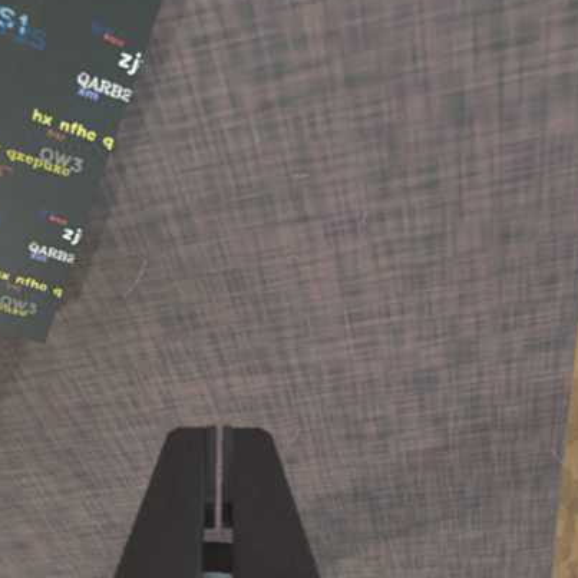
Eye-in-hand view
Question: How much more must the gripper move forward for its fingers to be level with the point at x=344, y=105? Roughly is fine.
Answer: In the gripper's forward direction, the gap from the tips to the point at x=344, y=105 measures 11cm.

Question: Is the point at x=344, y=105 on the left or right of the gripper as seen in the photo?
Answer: Relative to the gripper, the point at x=344, y=105 is on the right.

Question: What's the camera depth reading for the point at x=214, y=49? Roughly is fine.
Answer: The distance from the camera to the point at x=214, y=49 is 19cm.

